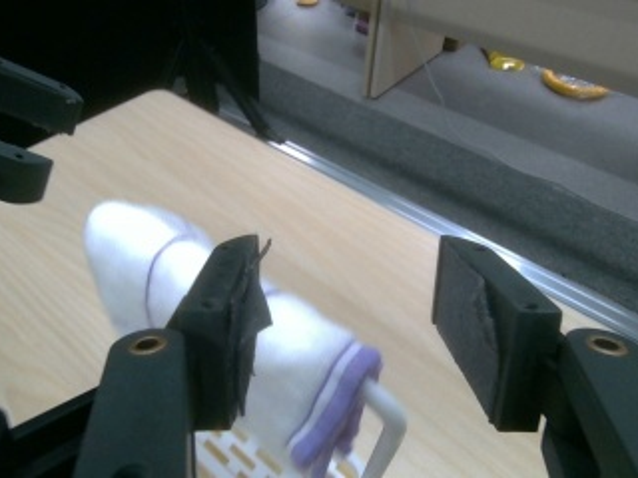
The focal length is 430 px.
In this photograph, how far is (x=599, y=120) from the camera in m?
1.674

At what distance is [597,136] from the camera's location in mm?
1610

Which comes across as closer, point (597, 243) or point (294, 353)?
point (294, 353)

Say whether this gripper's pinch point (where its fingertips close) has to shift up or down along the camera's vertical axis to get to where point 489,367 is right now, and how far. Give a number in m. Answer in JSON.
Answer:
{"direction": "down", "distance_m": 0.017}

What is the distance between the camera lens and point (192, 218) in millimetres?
448

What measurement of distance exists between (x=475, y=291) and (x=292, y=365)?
72 millimetres

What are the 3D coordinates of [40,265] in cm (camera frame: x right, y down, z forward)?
(-26.4, 2.6, 40.2)

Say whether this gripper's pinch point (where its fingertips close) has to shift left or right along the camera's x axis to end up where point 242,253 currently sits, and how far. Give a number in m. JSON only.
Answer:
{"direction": "left", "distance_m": 0.022}

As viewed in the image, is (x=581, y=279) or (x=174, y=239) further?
(x=581, y=279)

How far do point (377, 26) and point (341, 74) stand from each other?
0.362m

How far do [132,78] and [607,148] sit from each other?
1.638 metres

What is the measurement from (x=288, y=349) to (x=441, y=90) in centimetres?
185.2

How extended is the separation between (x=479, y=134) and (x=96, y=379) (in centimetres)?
155.9

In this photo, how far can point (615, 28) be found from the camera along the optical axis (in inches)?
44.72

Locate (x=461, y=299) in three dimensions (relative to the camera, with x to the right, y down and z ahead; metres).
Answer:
(0.030, 0.013, 0.091)

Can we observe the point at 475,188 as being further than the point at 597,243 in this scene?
Yes

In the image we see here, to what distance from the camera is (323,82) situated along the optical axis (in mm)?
1822

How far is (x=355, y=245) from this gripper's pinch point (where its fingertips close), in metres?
0.319

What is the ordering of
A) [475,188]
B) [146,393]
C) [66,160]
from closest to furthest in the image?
[146,393], [66,160], [475,188]

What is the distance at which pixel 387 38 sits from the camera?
1.590m

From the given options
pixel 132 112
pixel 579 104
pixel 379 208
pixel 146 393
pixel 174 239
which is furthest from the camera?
pixel 579 104

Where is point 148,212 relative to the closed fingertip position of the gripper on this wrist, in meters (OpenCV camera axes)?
(-0.076, -0.018, 0.065)

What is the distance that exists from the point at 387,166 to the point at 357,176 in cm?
12.8

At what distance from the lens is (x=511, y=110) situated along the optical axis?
170.9cm

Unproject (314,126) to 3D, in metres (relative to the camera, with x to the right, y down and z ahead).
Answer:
(-0.019, -0.420, 1.617)

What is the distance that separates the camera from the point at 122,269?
0.170 m

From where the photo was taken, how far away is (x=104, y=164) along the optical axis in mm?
500
